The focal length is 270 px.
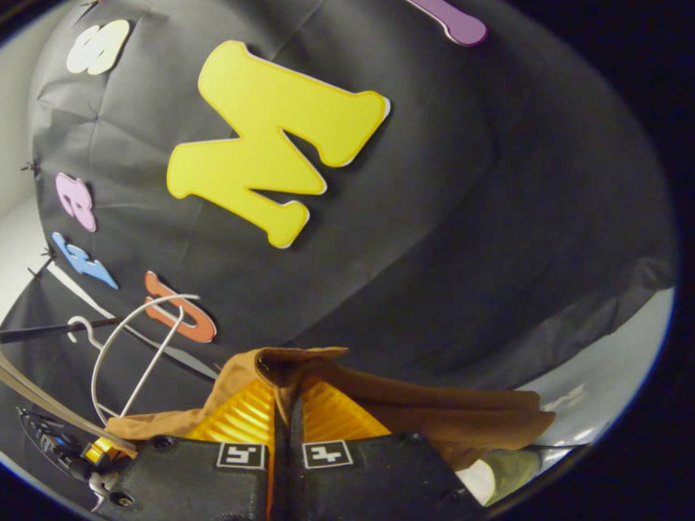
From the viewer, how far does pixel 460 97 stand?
281mm

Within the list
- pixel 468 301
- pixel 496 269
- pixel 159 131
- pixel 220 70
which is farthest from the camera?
pixel 468 301

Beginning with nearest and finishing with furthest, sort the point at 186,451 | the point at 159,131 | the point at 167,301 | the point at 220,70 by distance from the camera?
the point at 186,451, the point at 220,70, the point at 159,131, the point at 167,301

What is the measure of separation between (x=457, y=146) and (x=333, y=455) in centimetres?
40.8

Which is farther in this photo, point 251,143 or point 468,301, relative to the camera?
point 468,301

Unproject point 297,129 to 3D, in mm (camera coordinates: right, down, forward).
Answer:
(-61, -215, 335)

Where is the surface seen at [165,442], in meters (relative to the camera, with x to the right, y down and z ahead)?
(-0.054, 0.069, 0.051)

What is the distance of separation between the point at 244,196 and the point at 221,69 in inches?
10.05

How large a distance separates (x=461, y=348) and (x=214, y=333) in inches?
28.91

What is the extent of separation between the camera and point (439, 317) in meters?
0.575

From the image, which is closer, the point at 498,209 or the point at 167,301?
the point at 498,209

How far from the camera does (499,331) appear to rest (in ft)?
2.005

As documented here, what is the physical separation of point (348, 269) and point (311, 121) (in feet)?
0.990

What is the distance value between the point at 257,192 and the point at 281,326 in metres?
0.390

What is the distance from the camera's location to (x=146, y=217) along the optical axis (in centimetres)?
46.8

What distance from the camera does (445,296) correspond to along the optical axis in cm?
53.4

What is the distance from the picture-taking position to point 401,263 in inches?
19.05

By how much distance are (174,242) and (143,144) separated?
0.266 metres

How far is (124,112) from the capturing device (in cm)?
30.7

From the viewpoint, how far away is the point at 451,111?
0.299 meters

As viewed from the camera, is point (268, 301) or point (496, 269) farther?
point (268, 301)

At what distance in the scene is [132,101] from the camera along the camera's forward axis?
292 mm

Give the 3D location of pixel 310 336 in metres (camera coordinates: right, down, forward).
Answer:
(-0.089, 0.220, 0.649)
